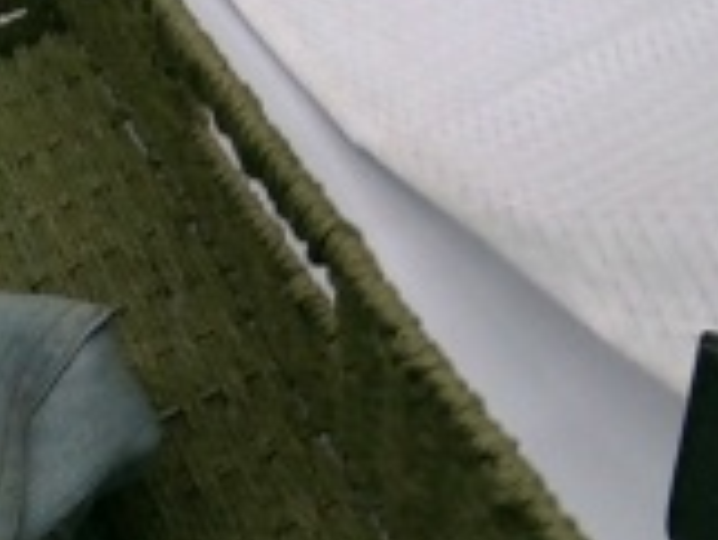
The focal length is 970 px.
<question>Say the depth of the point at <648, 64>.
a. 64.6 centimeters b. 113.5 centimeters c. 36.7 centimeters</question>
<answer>c</answer>
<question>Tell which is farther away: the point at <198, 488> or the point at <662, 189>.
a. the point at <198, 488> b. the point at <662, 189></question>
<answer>b</answer>
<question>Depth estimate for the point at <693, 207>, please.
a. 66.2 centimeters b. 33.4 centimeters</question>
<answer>b</answer>
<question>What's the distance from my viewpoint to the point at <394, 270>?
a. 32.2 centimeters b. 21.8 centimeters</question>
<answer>a</answer>
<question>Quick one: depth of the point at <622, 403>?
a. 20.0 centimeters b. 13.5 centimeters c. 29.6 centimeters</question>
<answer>c</answer>
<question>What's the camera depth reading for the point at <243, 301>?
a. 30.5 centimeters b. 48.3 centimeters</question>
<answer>a</answer>
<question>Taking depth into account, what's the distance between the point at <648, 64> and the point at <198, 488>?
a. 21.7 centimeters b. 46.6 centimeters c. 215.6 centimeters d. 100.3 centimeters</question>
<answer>a</answer>
